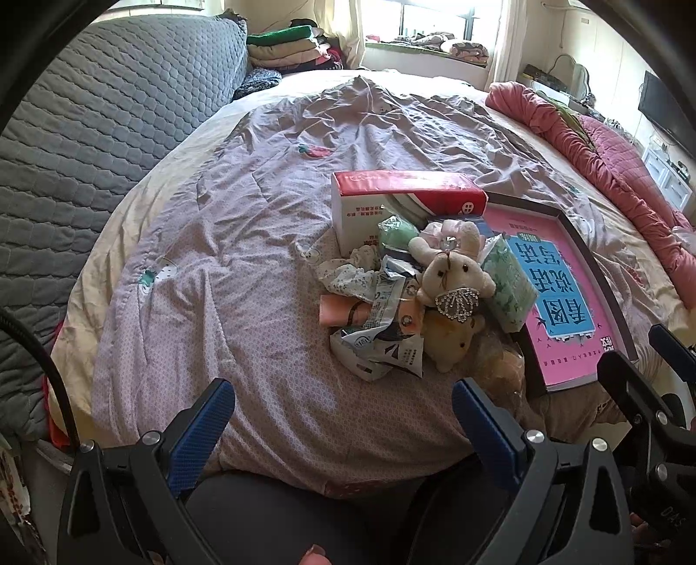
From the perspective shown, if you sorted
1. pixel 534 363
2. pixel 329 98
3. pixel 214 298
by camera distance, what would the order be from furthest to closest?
1. pixel 329 98
2. pixel 214 298
3. pixel 534 363

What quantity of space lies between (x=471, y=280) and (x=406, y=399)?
0.361 ft

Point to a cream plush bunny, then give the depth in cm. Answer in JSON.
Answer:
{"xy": [453, 278], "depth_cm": 17.5}

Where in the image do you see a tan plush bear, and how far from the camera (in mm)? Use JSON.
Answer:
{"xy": [453, 343], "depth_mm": 207}

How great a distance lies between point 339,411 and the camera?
0.21 m

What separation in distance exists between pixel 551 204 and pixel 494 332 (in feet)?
1.27

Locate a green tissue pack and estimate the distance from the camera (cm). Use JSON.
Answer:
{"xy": [507, 283], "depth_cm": 19.6}

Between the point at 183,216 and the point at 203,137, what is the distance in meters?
0.43

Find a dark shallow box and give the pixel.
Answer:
(587, 261)

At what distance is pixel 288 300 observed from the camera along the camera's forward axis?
26.6 centimetres

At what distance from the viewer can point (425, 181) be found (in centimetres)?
27.4

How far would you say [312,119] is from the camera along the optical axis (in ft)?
1.74

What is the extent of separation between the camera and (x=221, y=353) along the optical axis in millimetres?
230

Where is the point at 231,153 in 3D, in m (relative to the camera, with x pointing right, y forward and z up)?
(-0.240, 0.459, 0.316)

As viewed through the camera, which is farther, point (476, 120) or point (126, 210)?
point (476, 120)

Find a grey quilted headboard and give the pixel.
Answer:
(87, 152)

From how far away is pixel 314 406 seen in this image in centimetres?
20.7

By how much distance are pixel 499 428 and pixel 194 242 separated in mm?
376

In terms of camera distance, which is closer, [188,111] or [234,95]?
[188,111]

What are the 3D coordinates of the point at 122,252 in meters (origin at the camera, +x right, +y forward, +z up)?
(-0.345, 0.299, 0.080)

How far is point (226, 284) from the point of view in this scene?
0.27 m

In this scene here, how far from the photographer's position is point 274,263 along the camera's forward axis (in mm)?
292
